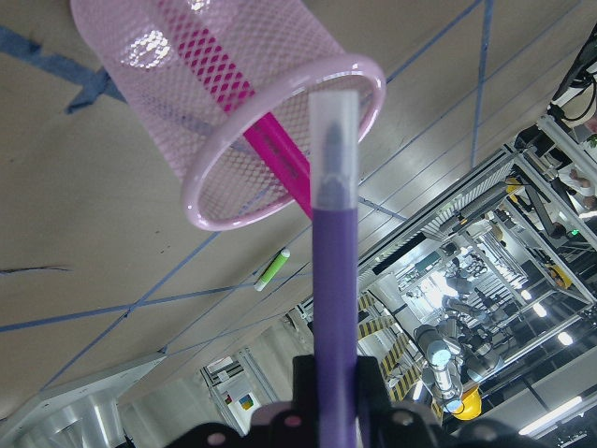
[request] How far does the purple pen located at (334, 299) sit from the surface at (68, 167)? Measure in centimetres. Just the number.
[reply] 19
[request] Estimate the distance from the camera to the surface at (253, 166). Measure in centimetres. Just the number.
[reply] 21
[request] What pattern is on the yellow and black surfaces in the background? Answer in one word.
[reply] Stripes
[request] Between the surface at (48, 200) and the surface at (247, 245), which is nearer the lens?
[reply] surface at (48, 200)
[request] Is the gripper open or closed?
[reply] The gripper is closed around a purple pen.
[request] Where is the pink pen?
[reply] The pink pen is inside the mesh cup lying on its side.
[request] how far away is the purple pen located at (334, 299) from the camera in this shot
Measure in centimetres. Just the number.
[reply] 13
